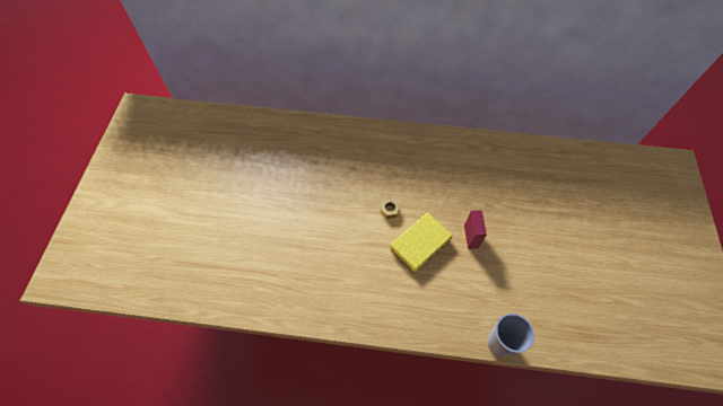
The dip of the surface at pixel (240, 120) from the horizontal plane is 0°.
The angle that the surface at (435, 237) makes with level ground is 0°.
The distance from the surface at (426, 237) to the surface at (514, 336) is 10 inches.
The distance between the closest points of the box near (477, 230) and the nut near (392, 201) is 6 inches.
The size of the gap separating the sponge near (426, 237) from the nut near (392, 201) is 2 inches.
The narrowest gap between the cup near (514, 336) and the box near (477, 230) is 7 inches.
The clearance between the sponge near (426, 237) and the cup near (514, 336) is 7 inches.
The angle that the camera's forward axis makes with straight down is 29°.
